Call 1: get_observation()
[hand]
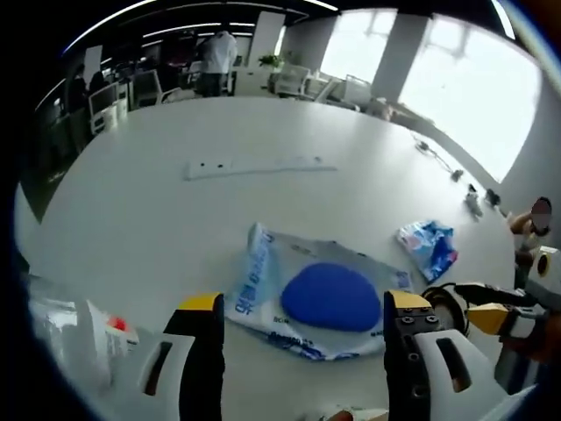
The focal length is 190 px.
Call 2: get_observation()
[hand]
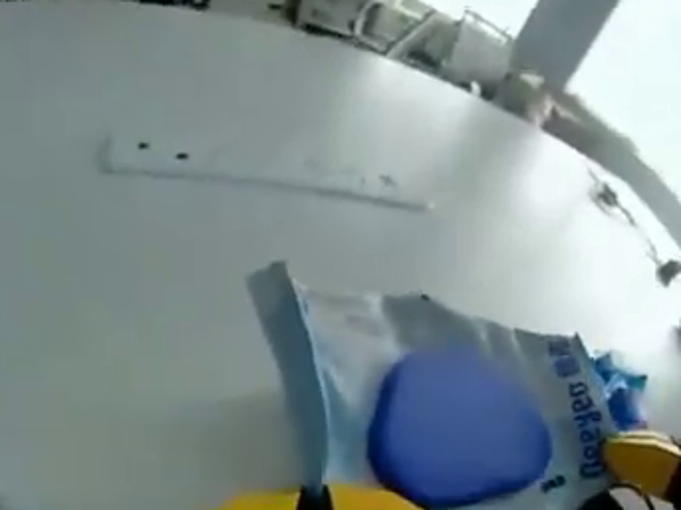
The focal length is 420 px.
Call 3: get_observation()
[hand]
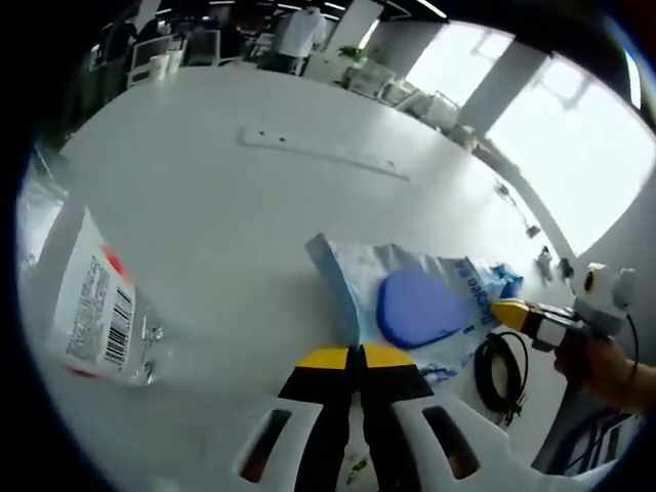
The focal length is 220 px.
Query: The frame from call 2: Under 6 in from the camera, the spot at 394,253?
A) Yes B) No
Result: B) No
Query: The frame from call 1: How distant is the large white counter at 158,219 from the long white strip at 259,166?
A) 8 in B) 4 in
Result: A) 8 in
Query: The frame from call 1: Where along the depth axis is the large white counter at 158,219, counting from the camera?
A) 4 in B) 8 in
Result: B) 8 in
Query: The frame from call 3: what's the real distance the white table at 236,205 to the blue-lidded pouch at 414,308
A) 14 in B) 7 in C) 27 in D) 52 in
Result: B) 7 in
